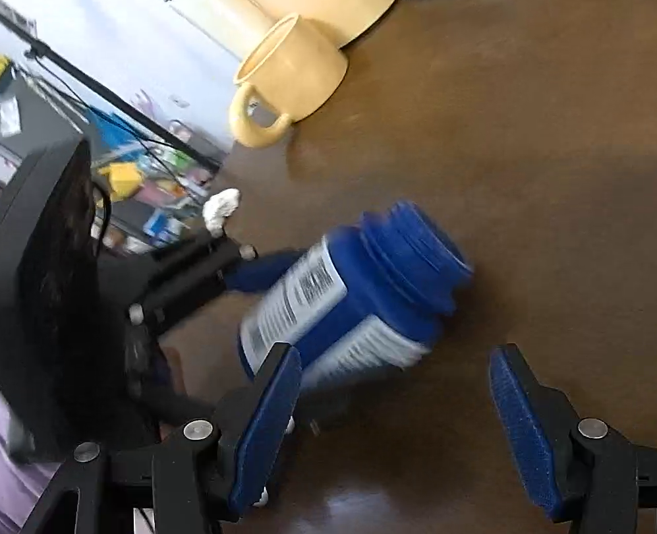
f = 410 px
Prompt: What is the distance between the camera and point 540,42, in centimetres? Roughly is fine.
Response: 20 cm

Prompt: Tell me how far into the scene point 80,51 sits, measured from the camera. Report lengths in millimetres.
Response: 1340 mm

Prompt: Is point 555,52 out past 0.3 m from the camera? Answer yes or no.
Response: no

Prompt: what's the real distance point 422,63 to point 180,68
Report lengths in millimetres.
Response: 1238 mm

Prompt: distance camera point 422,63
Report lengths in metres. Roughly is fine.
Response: 0.28 m

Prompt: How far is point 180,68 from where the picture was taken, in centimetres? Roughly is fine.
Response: 123 cm

